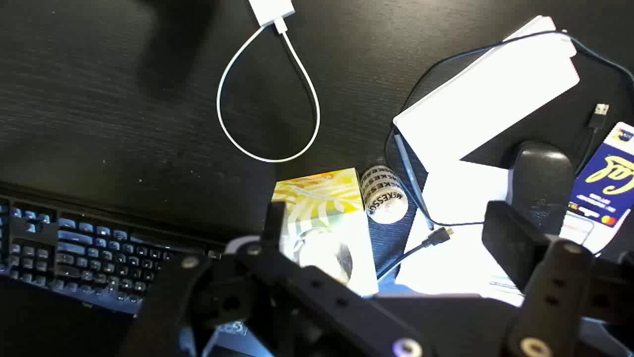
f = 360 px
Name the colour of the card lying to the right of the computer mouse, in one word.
blue
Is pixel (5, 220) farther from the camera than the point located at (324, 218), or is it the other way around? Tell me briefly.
Pixel (5, 220), I'd say.
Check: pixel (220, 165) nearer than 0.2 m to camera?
no
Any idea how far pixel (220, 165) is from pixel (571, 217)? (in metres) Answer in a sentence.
It comes to 0.511 m.
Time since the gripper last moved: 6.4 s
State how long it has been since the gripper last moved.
6.4 s
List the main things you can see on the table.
keyboard, cables, yellow and white box, roll with black lettering, computer mouse, white papers, blue card
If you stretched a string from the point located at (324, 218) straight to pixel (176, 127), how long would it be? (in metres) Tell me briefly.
Roughly 0.246 m.
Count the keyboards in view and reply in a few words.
one keyboard
